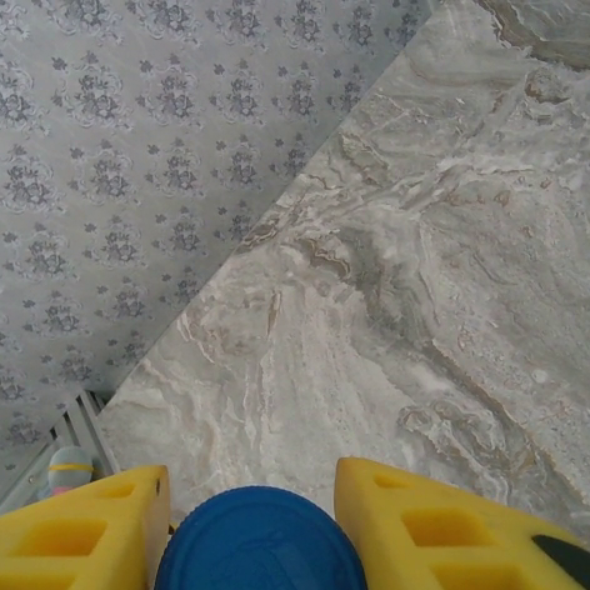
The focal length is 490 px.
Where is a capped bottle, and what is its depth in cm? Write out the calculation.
Position in the image: (261, 556)
Edges: (169, 543), (350, 543)
Apparent size = 350 − 169 = 181 px
Actual size ≈ 2.8 cm
Depth = focal length × actual size ÷ apparent size = 490 × 2.8 ÷ 181 = 7.6 cm
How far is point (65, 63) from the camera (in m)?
0.465
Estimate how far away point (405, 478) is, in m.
0.082
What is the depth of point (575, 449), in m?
0.330
